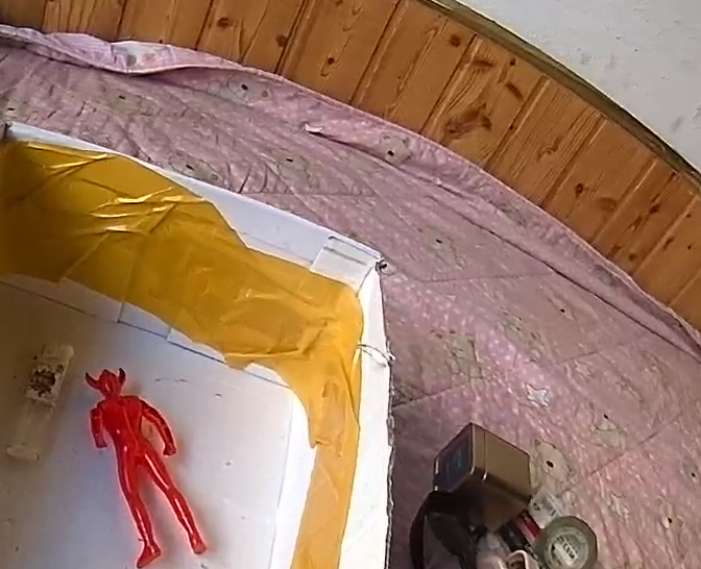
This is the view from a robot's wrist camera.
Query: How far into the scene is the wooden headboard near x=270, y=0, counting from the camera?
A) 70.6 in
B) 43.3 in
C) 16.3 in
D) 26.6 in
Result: D
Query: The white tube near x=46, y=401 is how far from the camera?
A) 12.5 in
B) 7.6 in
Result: A
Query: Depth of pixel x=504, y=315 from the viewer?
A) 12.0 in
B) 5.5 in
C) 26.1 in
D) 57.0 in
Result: C
